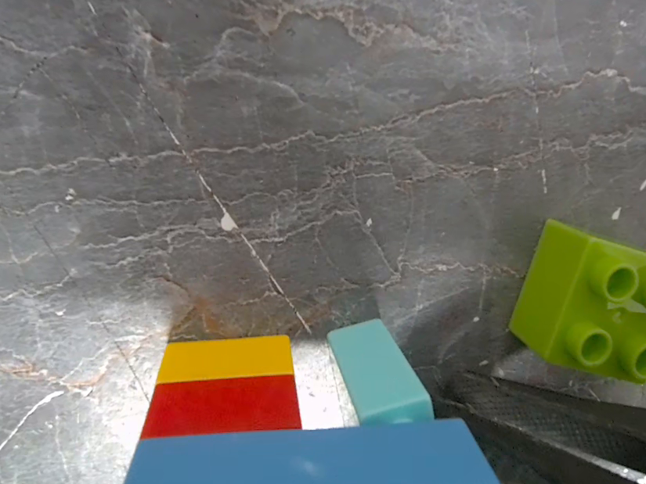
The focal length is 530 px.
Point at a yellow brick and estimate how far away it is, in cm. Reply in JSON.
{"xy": [247, 357], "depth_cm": 12.5}
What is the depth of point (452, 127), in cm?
13.4
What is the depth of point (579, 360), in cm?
12.8
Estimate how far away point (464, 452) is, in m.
0.090
